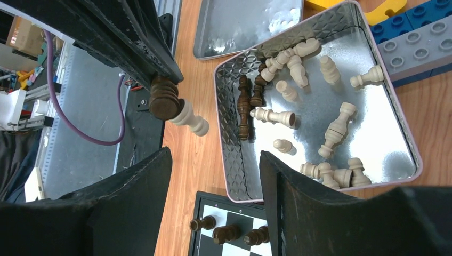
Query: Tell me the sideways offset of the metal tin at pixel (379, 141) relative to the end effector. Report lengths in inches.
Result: right: 6.1
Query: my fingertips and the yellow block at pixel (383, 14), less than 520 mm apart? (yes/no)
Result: Yes.
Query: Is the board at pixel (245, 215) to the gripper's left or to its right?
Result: right
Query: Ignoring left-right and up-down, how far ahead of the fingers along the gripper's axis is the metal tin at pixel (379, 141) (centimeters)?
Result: 4.7
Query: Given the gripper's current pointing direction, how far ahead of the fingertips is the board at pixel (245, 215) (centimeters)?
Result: 0.7
